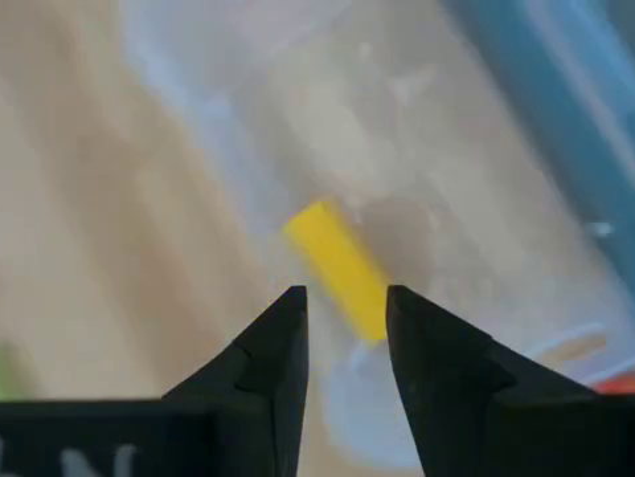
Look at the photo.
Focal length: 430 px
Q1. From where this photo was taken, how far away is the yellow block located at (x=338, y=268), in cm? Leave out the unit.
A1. 20.4

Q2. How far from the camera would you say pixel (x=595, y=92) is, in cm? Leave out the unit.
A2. 18.4

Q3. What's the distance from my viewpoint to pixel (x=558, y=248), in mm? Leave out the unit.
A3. 207

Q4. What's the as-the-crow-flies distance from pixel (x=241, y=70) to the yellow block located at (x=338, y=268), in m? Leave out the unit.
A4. 0.123

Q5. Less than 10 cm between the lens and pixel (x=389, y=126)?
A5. No.

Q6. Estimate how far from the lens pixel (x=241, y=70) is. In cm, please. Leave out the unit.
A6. 23.5

